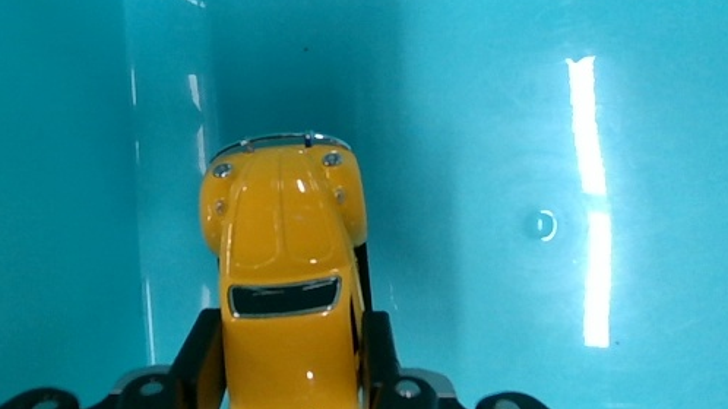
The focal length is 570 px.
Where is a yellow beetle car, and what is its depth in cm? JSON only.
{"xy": [282, 314], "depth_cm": 14.3}
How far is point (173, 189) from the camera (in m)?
0.22
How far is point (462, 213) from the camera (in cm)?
19.8
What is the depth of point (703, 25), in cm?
18.1
